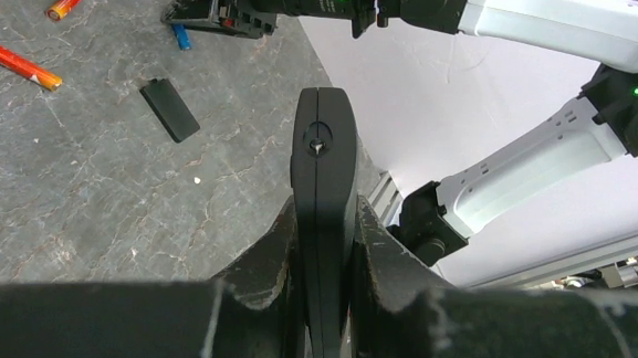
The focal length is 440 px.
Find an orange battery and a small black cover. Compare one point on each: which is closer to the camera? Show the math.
Orange battery: at (1, 55), depth ≈ 27.0 cm
Small black cover: at (160, 94), depth ≈ 38.8 cm
Compare the depths: 27.0 < 38.8
Closer to the camera: orange battery
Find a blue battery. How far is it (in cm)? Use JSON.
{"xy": [182, 39], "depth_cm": 45.0}
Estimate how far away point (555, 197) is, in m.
0.796
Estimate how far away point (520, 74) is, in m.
0.766
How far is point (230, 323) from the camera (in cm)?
4.2
